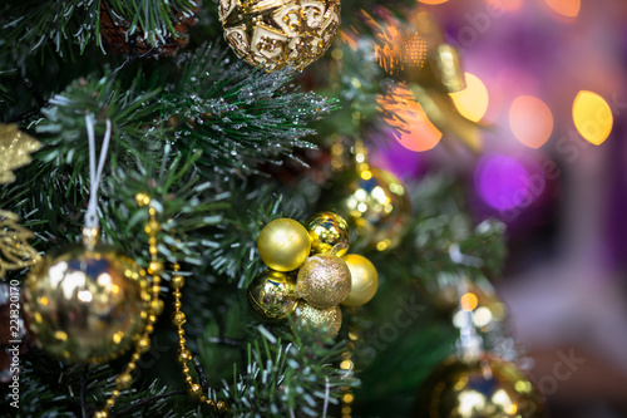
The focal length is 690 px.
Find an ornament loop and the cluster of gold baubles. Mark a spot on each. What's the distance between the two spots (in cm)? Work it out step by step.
Ornament loop: at (94, 170), depth: about 32.3 cm
Cluster of gold baubles: at (310, 273), depth: about 37.3 cm
Gap in the image plane: about 11.4 cm
Depth gap = 37.3 - 32.3 = 5.0 cm
Distance = sqrt(gap in the image plane^2 + depth gap^2) = sqrt(11.4^2 + 5.0^2) = 12.4 cm
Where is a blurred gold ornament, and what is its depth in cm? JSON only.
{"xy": [87, 304], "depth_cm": 30.7}
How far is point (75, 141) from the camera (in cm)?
32.8
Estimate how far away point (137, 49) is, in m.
0.398
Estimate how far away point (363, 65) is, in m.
0.500
